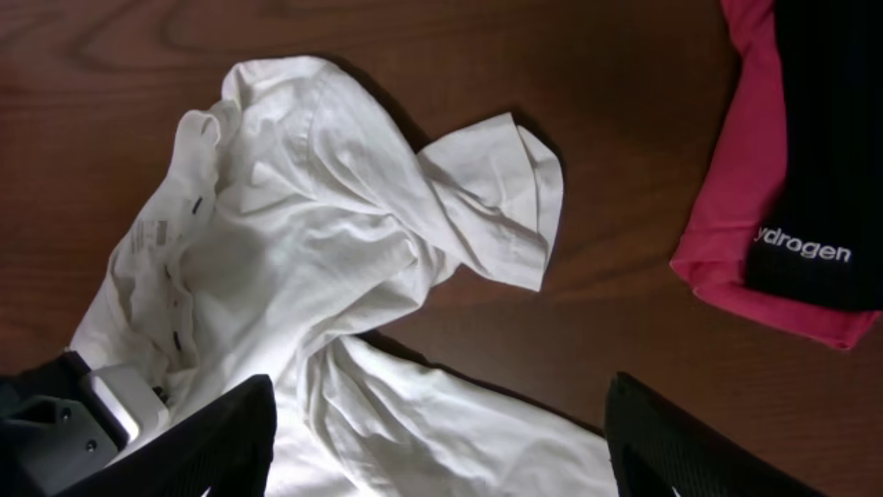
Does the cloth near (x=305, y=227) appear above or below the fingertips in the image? above
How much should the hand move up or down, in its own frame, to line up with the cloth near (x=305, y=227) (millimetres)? 52 millimeters down
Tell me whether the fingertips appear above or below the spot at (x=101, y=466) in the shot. above
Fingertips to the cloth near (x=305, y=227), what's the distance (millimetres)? 257 millimeters
